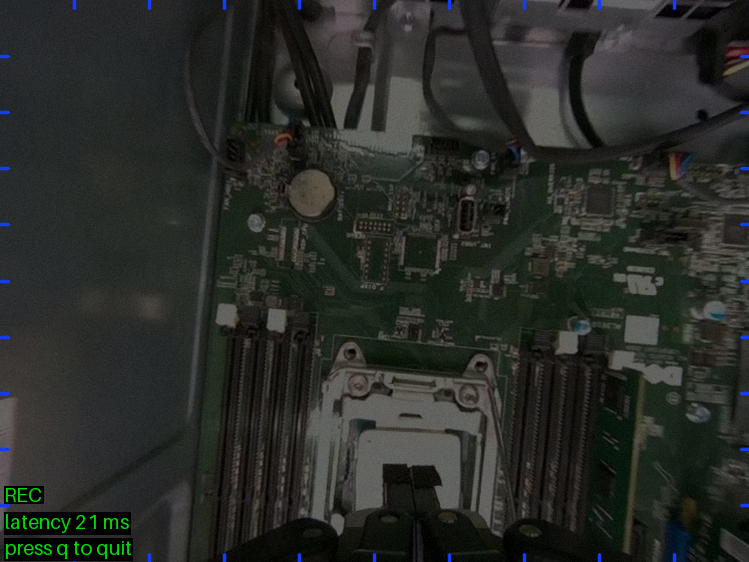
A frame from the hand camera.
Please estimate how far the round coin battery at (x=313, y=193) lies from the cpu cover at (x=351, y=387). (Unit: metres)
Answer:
Around 0.083 metres.
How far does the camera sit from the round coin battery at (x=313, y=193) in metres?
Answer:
Around 0.195 metres.
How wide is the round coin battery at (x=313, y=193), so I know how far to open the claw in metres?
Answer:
Around 0.020 metres.
